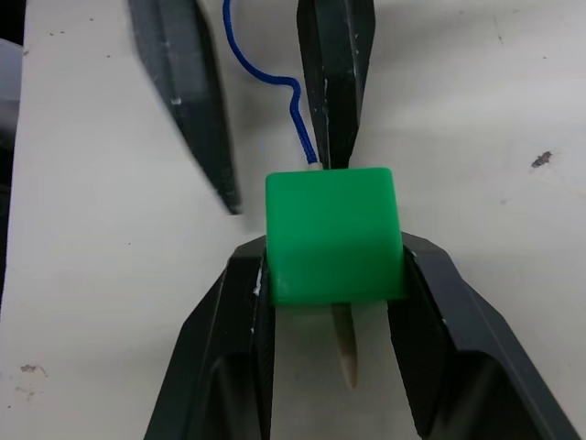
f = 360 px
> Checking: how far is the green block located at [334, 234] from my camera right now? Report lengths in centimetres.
7.5 centimetres
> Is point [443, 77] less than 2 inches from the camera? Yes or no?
no
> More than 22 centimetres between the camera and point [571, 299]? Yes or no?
no
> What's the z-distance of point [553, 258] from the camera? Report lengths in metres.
0.092 metres
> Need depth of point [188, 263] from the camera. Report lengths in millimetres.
99 millimetres
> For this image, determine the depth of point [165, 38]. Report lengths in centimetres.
7.3 centimetres
